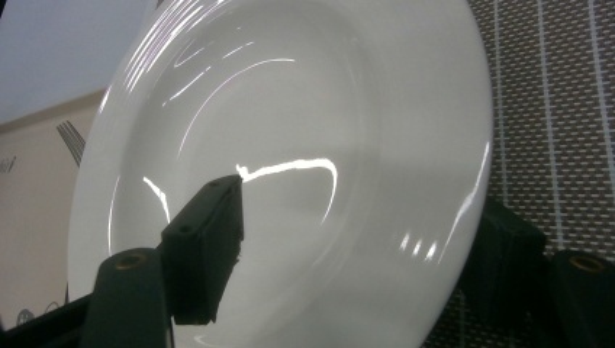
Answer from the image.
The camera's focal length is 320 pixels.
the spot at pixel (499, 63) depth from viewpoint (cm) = 11
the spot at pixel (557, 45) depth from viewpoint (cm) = 10
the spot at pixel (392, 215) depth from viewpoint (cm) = 9
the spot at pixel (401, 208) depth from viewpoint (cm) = 9
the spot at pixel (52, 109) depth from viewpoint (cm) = 36
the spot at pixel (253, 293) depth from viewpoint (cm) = 13
